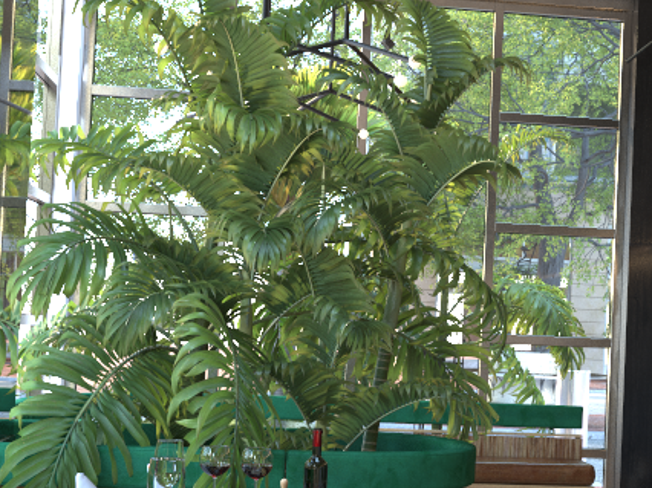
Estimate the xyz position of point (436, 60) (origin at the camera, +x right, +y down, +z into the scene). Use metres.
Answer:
(0.52, -0.86, 6.37)

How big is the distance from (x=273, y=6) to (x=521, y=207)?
2309mm

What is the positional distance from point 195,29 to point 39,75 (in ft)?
11.7

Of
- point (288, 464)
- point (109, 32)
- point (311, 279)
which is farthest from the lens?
point (109, 32)

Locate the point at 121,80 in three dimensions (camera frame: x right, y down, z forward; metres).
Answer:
(-1.43, -1.16, 9.89)

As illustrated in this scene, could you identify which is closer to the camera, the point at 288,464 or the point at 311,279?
the point at 288,464

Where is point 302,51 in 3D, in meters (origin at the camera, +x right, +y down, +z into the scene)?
(-0.12, -1.02, 7.27)

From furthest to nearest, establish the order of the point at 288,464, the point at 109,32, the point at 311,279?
the point at 109,32 > the point at 311,279 > the point at 288,464

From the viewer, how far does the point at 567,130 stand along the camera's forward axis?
9970 mm

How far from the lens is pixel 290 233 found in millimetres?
5877

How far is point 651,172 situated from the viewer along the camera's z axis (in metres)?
9.74

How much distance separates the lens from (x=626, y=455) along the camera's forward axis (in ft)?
31.5

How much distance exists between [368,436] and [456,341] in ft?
11.9

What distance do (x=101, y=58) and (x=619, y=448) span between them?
4636 mm

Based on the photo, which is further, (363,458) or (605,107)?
(605,107)

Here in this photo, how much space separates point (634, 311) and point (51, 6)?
4580mm

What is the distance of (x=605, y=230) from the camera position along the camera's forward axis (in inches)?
389

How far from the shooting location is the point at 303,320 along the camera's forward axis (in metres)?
5.89

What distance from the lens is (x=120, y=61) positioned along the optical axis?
9891mm

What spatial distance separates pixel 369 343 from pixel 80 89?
192 inches

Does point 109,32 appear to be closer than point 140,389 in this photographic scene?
No

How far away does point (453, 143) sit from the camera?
19.7ft

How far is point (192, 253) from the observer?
6117mm
